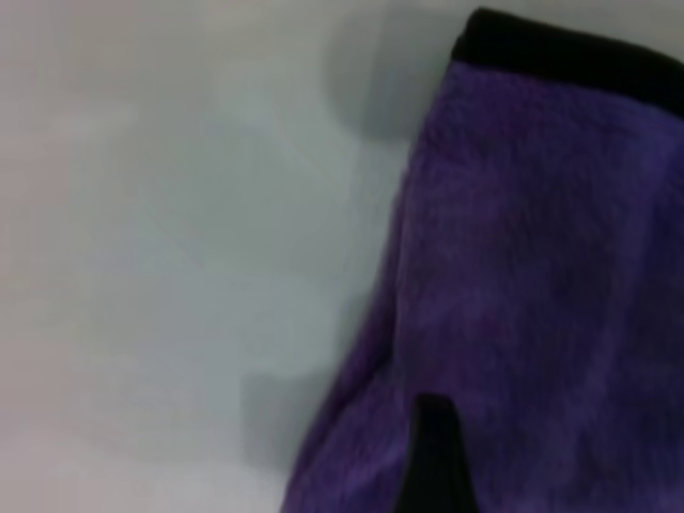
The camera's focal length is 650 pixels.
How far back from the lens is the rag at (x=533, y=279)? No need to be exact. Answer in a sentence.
Relative to the camera, the rag at (x=533, y=279) sits at a depth of 14cm.
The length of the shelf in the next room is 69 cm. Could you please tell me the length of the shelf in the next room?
The shelf in the next room is 69 cm long.
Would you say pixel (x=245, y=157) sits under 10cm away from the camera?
No
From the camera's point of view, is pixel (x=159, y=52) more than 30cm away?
No
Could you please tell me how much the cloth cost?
I'm sorry, but the photo doesn't show what the cloth cost.
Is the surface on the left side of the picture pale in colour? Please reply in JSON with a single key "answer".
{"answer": "yes"}
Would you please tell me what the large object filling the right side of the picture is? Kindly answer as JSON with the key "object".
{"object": "purple cloth with a dark edge"}
